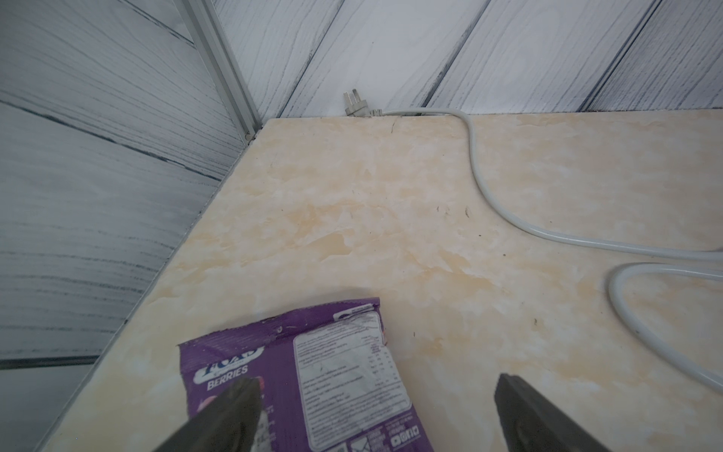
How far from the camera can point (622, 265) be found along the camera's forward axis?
7.69 inches

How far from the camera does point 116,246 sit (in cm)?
25.8

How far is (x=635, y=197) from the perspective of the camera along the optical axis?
23.8 centimetres

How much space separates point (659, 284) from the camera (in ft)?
0.601

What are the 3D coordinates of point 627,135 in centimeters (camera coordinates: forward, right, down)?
(30.3, 31.4, -10.8)

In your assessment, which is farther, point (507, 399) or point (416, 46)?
point (416, 46)

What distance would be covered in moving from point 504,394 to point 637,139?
375 mm

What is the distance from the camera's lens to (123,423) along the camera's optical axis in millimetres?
149

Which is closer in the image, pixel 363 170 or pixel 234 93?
pixel 363 170

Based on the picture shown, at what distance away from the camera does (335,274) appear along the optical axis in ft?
0.680

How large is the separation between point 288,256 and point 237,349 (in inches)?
3.20

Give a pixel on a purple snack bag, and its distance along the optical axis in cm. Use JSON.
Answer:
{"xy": [313, 372], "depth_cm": 14.2}

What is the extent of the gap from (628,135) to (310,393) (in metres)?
0.427

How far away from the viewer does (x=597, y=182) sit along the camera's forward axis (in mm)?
254

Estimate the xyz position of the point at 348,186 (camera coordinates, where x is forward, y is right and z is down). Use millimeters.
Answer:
(274, -18, -46)

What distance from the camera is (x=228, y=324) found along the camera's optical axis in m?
0.186

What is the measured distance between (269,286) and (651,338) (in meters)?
0.266

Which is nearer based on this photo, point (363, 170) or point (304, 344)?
point (304, 344)
